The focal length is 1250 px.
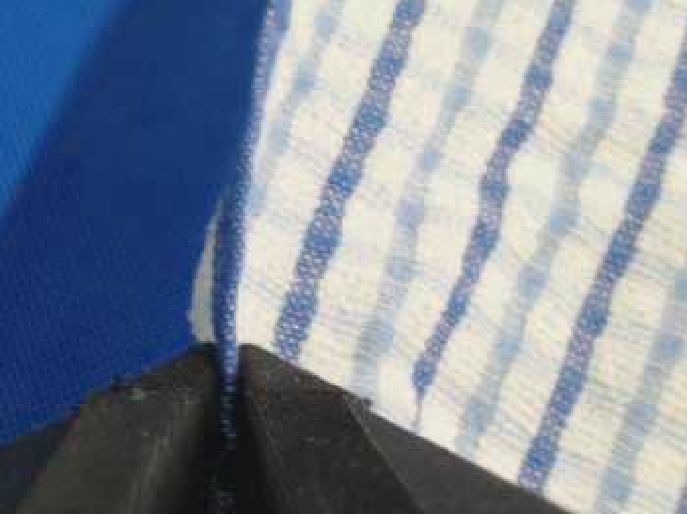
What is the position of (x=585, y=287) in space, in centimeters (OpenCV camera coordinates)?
(4.2, 0.5, 22.5)

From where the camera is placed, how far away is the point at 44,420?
8.06 inches

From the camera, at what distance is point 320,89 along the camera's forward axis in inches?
8.86

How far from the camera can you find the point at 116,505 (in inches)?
3.88

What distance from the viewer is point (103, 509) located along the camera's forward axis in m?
0.098

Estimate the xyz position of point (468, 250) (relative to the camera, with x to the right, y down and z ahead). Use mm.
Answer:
(22, -1, 222)

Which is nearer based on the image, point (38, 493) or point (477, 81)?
point (38, 493)

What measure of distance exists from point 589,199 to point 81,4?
0.101 m

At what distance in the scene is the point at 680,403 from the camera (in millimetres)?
220

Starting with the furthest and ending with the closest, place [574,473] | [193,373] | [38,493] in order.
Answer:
1. [574,473]
2. [193,373]
3. [38,493]

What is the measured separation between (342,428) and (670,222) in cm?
12.7

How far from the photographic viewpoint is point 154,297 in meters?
0.216

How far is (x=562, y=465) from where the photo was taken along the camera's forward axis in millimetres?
211

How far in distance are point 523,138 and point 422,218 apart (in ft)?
0.089

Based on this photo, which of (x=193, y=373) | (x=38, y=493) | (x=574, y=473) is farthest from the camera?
(x=574, y=473)

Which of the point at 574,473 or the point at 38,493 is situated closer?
the point at 38,493

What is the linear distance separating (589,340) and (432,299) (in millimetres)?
29

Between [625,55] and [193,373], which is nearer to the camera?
[193,373]

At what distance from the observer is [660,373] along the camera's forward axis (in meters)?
0.221

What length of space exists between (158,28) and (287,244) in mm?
55

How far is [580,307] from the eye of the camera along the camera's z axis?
223 millimetres

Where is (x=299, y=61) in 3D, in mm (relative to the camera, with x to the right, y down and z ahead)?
(-8, -35, 226)

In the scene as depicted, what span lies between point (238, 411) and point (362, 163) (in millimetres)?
84
